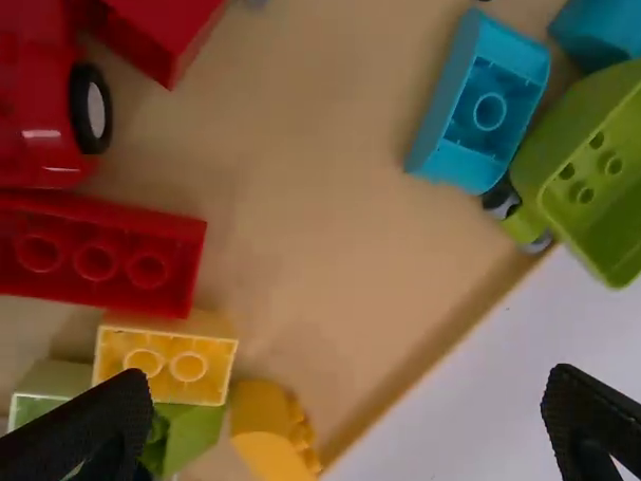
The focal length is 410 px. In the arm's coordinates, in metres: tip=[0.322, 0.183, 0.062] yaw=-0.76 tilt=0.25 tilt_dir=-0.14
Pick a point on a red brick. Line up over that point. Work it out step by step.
Red brick: at (95, 257)
Spot straight below the gripper: (305, 259)
Error right in the picture ≈ -0.074 m
Error up in the picture ≈ 0.014 m
Picture right, in the arm's axes = (cos(yaw), sin(yaw)) = (cos(-0.76), sin(-0.76)) = (0.725, -0.689)
Picture up, in the arm's axes = (-sin(yaw), cos(yaw)) = (0.689, 0.725)
Move = error right · picture right + error up · picture up = -0.074 · (0.725, -0.689) + 0.014 · (0.689, 0.725) = (-0.044, 0.061) m
New position = tip + move = (0.322, 0.183) + (-0.044, 0.061) = (0.278, 0.244) m
Distance to move = √((-0.044)² + 0.061²) = 0.075 m
Lined up to begin with (within 0.02 m)? 0.075 ≥ 0.02, so no
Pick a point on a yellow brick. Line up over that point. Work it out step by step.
Yellow brick: at (164, 358)
Spot straight below the gripper: (305, 259)
Error right in the picture ≈ -0.058 m
Error up in the picture ≈ -0.029 m
Picture right, in the arm's axes = (cos(yaw), sin(yaw)) = (cos(-0.76), sin(-0.76)) = (0.725, -0.689)
Picture up, in the arm's axes = (-sin(yaw), cos(yaw)) = (0.689, 0.725)
Move = error right · picture right + error up · picture up = -0.058 · (0.725, -0.689) + (-0.029) · (0.689, 0.725) = (-0.062, 0.019) m
New position = tip + move = (0.322, 0.183) + (-0.062, 0.019) = (0.260, 0.202) m
Distance to move = √((-0.062)² + 0.019²) = 0.065 m
Lined up to begin with (within 0.02 m)? 0.065 ≥ 0.02, so no
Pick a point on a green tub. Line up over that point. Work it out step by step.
Green tub: at (624, 172)
Spot straight below the gripper: (305, 259)
Error right in the picture ≈ 0.130 m
Error up in the picture ≈ 0.036 m
Picture right, in the arm's axes = (cos(yaw), sin(yaw)) = (cos(-0.76), sin(-0.76)) = (0.725, -0.689)
Picture up, in the arm's axes = (-sin(yaw), cos(yaw)) = (0.689, 0.725)
Move = error right · picture right + error up · picture up = 0.130 · (0.725, -0.689) + 0.036 · (0.689, 0.725) = (0.119, -0.063) m
New position = tip + move = (0.322, 0.183) + (0.119, -0.063) = (0.441, 0.120) m
Distance to move = √(0.119² + (-0.063)²) = 0.135 m
Lined up to begin with (within 0.02 m)? 0.135 ≥ 0.02, so no
